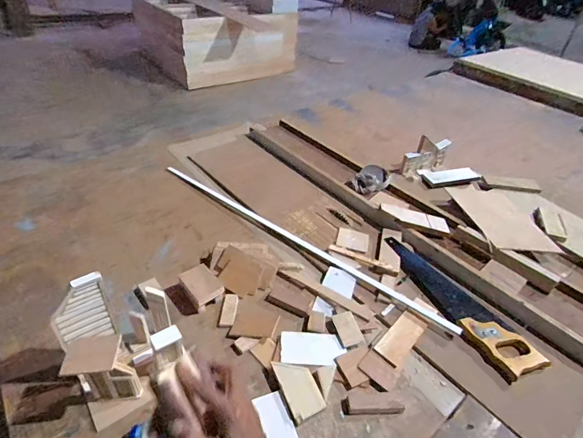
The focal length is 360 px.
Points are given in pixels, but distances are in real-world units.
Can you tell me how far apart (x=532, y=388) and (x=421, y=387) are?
20.7cm

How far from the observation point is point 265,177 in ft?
3.807

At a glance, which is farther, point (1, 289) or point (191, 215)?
point (191, 215)

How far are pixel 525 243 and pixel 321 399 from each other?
2.554 ft

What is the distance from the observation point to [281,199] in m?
1.080

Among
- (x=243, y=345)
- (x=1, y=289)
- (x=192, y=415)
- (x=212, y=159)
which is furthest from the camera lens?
(x=212, y=159)

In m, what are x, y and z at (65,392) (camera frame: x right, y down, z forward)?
(-0.375, 0.288, 0.612)

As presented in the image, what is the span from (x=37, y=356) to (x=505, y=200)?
1.206 m

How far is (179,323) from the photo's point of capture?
2.365 ft

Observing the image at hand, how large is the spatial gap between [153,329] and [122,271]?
228 mm

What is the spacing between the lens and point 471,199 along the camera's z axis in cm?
110.9

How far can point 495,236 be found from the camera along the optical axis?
108.6cm

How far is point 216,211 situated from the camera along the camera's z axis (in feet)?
3.259

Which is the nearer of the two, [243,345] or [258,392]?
[258,392]

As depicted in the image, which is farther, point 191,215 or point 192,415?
point 191,215

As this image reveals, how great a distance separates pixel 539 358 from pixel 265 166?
88.3 cm

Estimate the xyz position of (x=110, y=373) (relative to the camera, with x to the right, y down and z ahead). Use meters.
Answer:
(-0.278, 0.235, 0.562)

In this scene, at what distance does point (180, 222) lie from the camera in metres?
0.964

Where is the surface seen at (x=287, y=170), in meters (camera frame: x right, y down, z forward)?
(-0.014, -0.162, 1.186)

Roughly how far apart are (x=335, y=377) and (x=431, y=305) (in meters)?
0.275

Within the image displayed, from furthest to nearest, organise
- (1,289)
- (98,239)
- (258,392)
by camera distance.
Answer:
(98,239) > (1,289) > (258,392)

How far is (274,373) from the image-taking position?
632 mm

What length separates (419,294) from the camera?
31.49 inches
